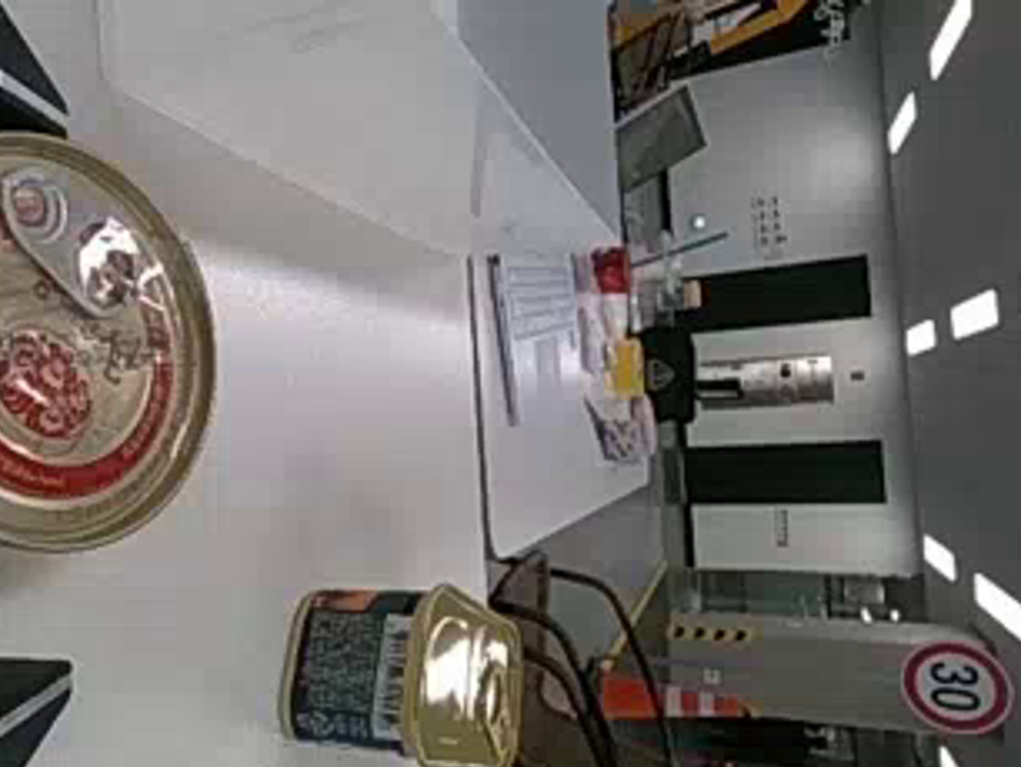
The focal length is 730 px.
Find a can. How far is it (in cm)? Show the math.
Location: (402, 685)
Endpoints: (398, 752), (408, 595)
Size in pixels = √((408 - 398)² + (752 - 595)²) = 157 px
Actual size ≈ 4.6 cm
Depth = focal length · actual size / size in pixels = 730 · 4.6 / 157 = 21.4 cm
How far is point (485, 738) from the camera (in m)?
0.260
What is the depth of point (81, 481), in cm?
13.4
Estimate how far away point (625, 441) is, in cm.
133.9
